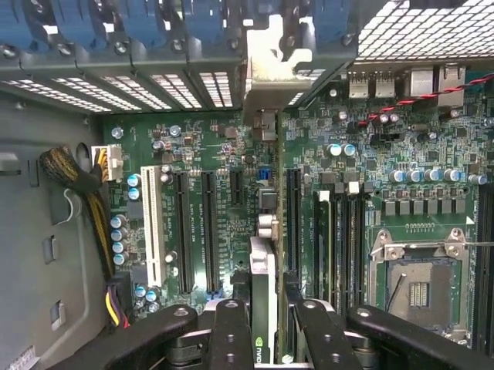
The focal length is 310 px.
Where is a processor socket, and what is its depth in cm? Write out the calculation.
Location: (416, 284)
Edge pixels: (369, 284), (468, 283)
Apparent size = √((468 - 369)² + (284 - 283)²) = 99 px
Actual size ≈ 7.7 cm
Distance = focal length × actual size / apparent size = 310 × 7.7 / 99 = 24.1 cm
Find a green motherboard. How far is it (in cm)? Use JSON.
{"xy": [216, 139], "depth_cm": 22.1}
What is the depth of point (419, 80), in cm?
19.1
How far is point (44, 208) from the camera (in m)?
0.16
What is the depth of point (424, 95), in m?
0.19
